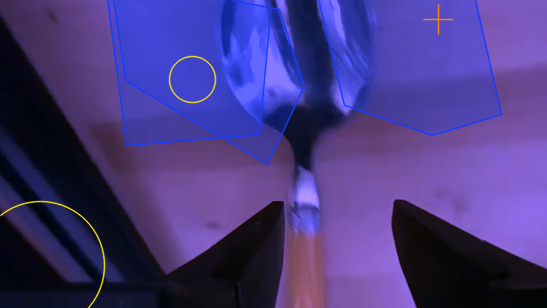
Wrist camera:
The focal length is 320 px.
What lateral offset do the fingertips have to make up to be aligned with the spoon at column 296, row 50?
Left: 1.3 cm
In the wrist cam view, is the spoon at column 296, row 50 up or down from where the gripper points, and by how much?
Up: 5.4 cm
